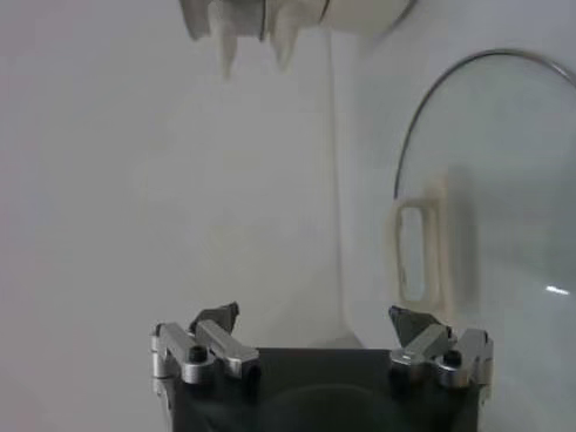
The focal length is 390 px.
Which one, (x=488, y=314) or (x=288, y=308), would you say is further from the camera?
(x=288, y=308)

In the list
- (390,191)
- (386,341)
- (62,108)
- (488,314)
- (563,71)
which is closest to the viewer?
(563,71)

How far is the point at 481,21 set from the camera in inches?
10.96

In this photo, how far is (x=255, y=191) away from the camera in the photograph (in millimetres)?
683

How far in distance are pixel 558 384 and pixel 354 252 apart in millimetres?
397

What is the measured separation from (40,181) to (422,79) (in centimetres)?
61.3

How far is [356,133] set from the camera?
57.0 cm

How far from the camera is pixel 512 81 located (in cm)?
25.6

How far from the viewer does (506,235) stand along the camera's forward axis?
0.272 metres

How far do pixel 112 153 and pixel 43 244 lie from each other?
192 millimetres

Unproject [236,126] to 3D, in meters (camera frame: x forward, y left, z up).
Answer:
(0.671, 0.089, 0.155)

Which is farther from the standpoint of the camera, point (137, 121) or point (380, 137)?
point (137, 121)

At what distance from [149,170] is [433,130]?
48.1 centimetres

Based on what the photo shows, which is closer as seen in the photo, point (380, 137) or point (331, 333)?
point (380, 137)

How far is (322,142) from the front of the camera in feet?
2.260

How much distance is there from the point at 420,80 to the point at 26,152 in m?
0.621

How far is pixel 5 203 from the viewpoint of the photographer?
2.118 feet

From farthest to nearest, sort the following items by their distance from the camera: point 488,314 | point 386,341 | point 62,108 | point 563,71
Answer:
point 62,108 → point 386,341 → point 488,314 → point 563,71

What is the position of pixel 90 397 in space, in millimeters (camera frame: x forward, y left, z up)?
(682, 346, -318)

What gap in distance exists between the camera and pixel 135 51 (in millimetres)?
644

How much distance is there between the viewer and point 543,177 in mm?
236

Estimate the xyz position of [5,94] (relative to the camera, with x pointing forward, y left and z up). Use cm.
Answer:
(63.1, 45.5, 19.5)

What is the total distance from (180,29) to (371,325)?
0.569m
